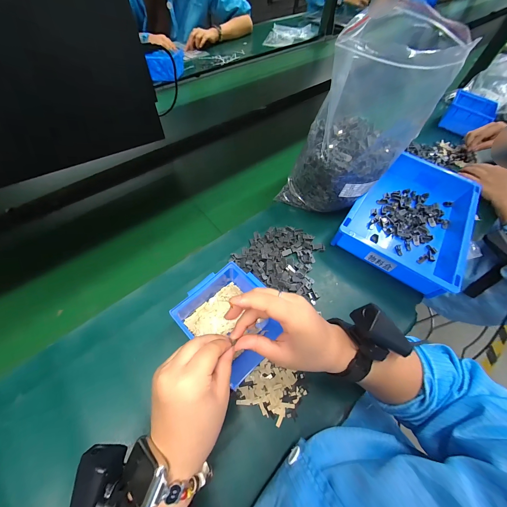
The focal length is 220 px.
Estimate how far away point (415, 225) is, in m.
0.436
